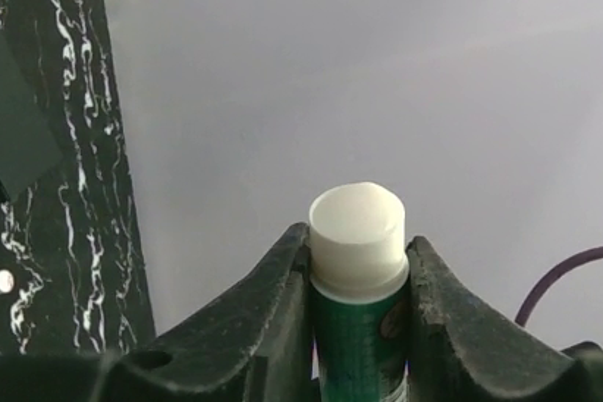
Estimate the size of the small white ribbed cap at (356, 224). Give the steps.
True span ~ 2.0 cm
Edges: (354, 184), (360, 297)
Apparent span = sqrt((360 - 354)**2 + (297 - 184)**2) = 113 px
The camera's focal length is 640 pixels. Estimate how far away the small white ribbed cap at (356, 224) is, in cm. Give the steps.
Distance = focal length * true span / apparent span = 640 * 2.0 / 113 = 11.3 cm
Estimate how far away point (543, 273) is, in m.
0.759
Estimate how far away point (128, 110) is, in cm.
87.9
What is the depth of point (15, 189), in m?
0.595
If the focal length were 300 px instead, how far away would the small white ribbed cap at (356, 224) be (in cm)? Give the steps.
Distance = focal length * true span / apparent span = 300 * 2.0 / 113 = 5.3 cm
